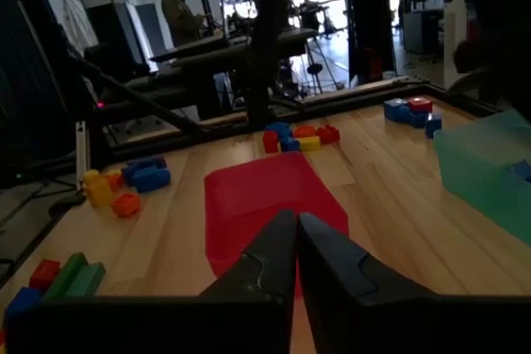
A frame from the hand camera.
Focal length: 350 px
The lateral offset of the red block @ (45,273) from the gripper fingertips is 0.256 metres to the left.
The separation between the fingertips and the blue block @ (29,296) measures 0.365 metres.
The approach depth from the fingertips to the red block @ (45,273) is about 0.218 metres.
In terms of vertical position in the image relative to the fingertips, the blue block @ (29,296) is further down.
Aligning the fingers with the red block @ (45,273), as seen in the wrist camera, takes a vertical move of 0.191 metres down.
